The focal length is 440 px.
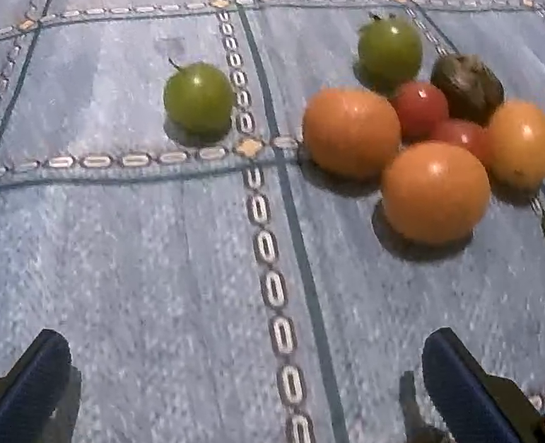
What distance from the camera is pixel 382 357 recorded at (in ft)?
0.436

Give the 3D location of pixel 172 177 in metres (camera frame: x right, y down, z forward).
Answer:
(-0.039, -0.017, 0.167)

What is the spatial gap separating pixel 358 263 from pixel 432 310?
0.031 m

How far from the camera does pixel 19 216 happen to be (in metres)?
0.148

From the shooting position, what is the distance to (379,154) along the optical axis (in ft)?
0.515

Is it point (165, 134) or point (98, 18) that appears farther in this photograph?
point (98, 18)

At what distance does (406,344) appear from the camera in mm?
136

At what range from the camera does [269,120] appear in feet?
0.621

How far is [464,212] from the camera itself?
5.53 inches

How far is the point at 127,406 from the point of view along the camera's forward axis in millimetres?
117

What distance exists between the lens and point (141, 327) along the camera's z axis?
0.433 feet

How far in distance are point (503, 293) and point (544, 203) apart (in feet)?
0.194

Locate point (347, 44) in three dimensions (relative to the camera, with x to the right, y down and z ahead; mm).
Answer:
(44, -101, 232)

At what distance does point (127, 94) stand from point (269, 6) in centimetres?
11.6

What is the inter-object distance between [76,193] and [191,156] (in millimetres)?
49

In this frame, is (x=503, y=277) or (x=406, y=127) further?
(x=406, y=127)

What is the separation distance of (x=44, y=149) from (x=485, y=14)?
1.004 feet

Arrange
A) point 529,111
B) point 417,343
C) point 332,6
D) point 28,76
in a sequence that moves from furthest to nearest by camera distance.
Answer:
point 332,6
point 28,76
point 529,111
point 417,343

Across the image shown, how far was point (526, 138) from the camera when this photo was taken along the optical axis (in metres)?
0.158

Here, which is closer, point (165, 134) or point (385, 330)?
point (385, 330)

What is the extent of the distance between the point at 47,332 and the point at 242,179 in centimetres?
9.5

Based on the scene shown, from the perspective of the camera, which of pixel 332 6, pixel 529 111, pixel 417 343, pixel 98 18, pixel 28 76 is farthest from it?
pixel 332 6

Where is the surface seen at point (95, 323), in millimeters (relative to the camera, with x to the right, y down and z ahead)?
(-57, 33, 130)
